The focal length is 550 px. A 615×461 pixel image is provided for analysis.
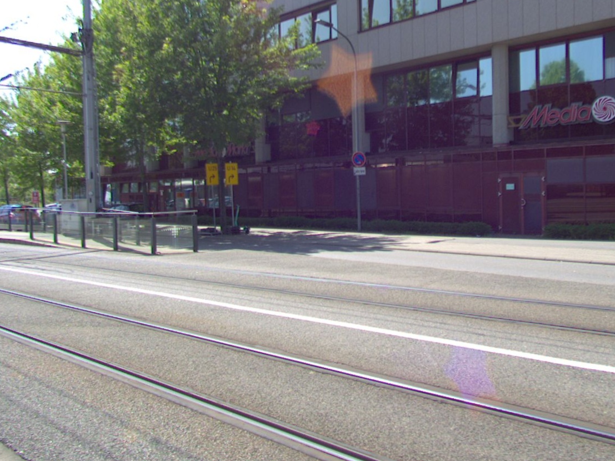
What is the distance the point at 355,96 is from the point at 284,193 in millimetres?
5882

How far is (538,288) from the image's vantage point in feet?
23.3

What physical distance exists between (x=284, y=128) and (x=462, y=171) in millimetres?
13036

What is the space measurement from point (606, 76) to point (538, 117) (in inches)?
105

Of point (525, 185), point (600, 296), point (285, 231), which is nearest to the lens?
point (600, 296)

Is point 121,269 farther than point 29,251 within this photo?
No

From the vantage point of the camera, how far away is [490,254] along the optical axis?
1296cm

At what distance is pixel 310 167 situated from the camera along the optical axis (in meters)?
26.7

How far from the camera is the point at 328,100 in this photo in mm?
28771

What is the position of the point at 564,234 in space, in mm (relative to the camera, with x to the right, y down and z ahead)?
(8519, 146, 17837)

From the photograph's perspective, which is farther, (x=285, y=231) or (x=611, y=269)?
(x=285, y=231)

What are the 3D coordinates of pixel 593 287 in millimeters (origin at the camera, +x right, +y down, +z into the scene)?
(3648, 717, 6904)

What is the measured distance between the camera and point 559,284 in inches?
288

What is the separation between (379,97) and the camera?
26.4 meters

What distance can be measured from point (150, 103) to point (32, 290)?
41.2ft

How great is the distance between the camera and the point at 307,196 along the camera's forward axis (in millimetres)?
27089

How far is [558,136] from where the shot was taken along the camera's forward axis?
20.5 m

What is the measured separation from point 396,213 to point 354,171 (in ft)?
9.53

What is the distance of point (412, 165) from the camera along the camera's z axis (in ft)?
74.4

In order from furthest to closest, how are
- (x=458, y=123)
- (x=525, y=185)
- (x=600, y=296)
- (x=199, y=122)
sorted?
1. (x=458, y=123)
2. (x=199, y=122)
3. (x=525, y=185)
4. (x=600, y=296)

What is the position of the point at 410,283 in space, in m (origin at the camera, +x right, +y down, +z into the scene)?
(1.51, 0.75, 8.05)

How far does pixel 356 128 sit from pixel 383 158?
3.57 metres

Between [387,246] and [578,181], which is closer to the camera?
[387,246]
